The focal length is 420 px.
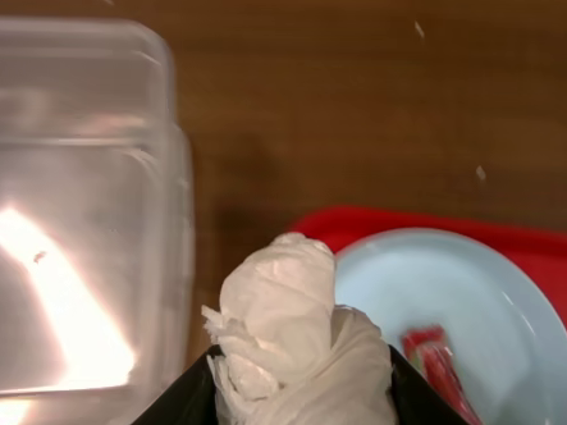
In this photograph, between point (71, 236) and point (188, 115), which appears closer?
point (71, 236)

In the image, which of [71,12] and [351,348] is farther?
[71,12]

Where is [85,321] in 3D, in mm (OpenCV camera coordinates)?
(-118, 65, 252)

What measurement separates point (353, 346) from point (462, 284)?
197 millimetres

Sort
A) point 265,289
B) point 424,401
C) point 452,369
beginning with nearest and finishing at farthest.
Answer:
point 424,401, point 265,289, point 452,369

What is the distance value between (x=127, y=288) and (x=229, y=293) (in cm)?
18.7

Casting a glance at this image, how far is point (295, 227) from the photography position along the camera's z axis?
26.8 cm

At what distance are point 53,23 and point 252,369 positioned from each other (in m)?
0.324

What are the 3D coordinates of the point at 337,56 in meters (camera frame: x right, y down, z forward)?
(0.040, -0.116, 0.309)

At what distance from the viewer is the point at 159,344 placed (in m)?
0.250

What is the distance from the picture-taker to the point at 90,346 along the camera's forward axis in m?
0.248

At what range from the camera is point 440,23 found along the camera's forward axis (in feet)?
1.052

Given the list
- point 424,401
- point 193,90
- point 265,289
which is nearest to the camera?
point 424,401

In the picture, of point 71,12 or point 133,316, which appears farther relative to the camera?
point 71,12

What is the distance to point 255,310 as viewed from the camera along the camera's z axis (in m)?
0.088

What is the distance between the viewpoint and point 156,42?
310mm

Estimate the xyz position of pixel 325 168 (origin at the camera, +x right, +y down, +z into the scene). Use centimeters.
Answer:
(2.9, -3.0, 28.5)

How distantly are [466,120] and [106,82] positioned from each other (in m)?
0.258

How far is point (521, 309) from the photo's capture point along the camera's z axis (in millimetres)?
246

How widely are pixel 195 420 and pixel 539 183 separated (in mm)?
300

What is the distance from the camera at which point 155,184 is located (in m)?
0.273

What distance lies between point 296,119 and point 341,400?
0.790 feet

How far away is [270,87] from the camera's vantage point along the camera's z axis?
30.1 cm
